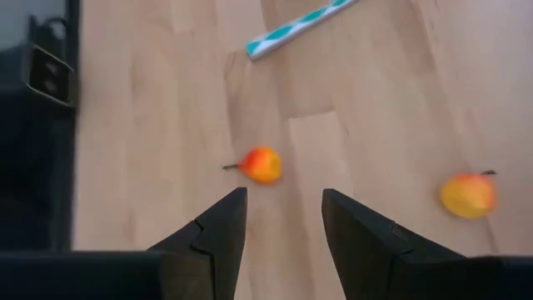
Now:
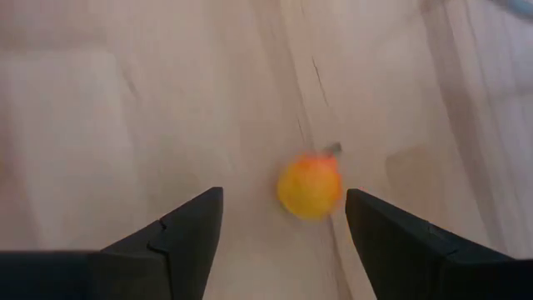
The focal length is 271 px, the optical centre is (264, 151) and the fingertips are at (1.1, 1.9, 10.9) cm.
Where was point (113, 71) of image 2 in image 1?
[338, 124]
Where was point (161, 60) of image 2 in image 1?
[363, 116]
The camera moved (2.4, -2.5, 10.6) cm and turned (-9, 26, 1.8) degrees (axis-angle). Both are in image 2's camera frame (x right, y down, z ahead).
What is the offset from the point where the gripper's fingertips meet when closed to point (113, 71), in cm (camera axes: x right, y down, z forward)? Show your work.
Match in image 1: (338, 124)
Lens distortion: small
With the camera's turn undone = (338, 124) rotated by (9, -26, -1.8) degrees = (211, 80)
Disparity in x = 211 - 113 = 98 px
Pixels from centre = 211 - 264 = -53 px
Depth = (focal length × move right - pixels from centre × move ahead) / disparity = (271 × 2.4 - (-53) × 10.6) / 98 = (650.4 - (-561.8)) / 98 = 1212.2 / 98 = 12.4 cm
Right of the camera = (x - centre x) × depth / focal length = (113 - 264) × 12.4 / 271 = -6.9 cm
Down from the camera = (y - centre y) × depth / focal length = (71 - 151) × 12.4 / 271 = -3.7 cm
From the fingertips = (right, down, depth) - fingertips = (-6.9, -3.7, 12.4) - (1.1, 1.9, 10.9) = (-8.0, -5.6, 1.5) cm
Between the fingers? no
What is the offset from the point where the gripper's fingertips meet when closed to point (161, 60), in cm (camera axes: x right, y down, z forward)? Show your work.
Match in image 1: (363, 116)
Lens distortion: small
With the camera's turn undone = (363, 116) rotated by (9, -26, -1.8) degrees = (235, 73)
Disparity in x = 235 - 161 = 74 px
Pixels from centre = 235 - 264 = -29 px
Depth = (focal length × move right - pixels from centre × move ahead) / disparity = (271 × 2.4 - (-29) × 10.6) / 74 = (650.4 - (-307.4)) / 74 = 957.8 / 74 = 12.9 cm
Right of the camera = (x - centre x) × depth / focal length = (161 - 264) × 12.9 / 271 = -4.9 cm
Down from the camera = (y - centre y) × depth / focal length = (60 - 151) × 12.9 / 271 = -4.3 cm
From the fingertips = (right, down, depth) - fingertips = (-4.9, -4.3, 12.9) - (1.1, 1.9, 10.9) = (-6.0, -6.2, 2.0) cm
Between the fingers? no
